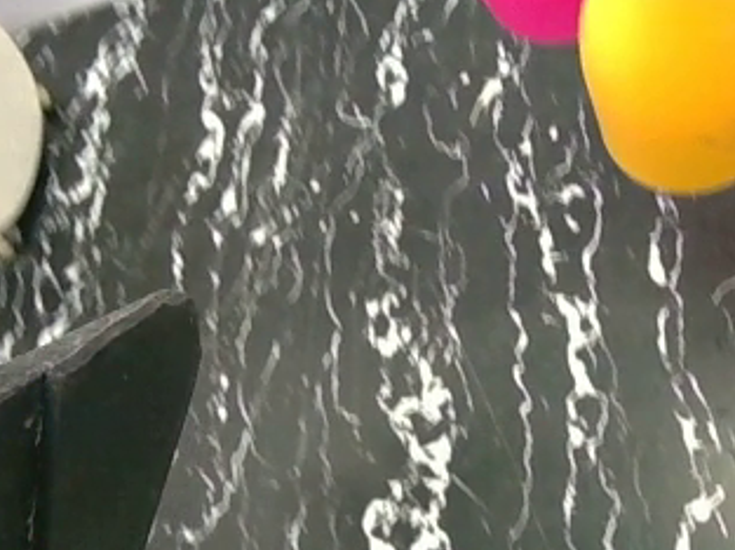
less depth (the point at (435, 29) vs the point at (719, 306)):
The point at (719, 306).
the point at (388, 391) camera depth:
600mm.
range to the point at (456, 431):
564mm.
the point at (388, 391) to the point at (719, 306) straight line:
216mm.
